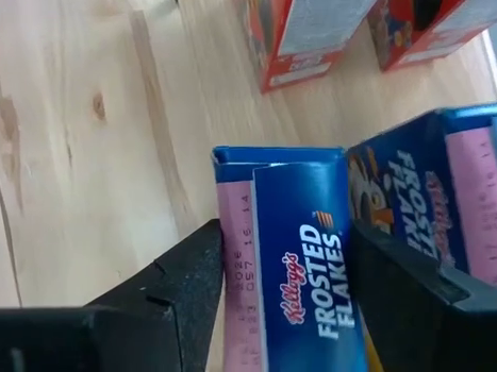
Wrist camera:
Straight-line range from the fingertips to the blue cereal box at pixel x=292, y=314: 1.0 in.
